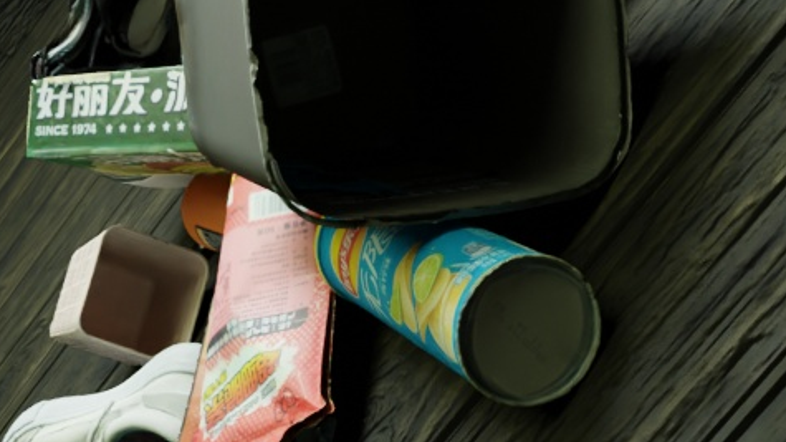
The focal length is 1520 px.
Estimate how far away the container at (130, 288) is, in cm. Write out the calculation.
Edge pixels: (64, 274), (198, 319)
Physical size parallel to the image plane: about 11.1 cm
Size in the image = sqrt((198 - 64)^2 + (319 - 274)^2) = 141 px
Depth = focal length * physical size / size in the image = 1520 * 11.1 / 141 = 119.7 cm
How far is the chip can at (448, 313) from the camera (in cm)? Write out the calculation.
Edge pixels: (323, 225), (567, 394)
Physical size parallel to the image plane: about 15.0 cm
Size in the image = sqrt((567 - 323)^2 + (394 - 225)^2) = 297 px
Depth = focal length * physical size / size in the image = 1520 * 15.0 / 297 = 76.8 cm
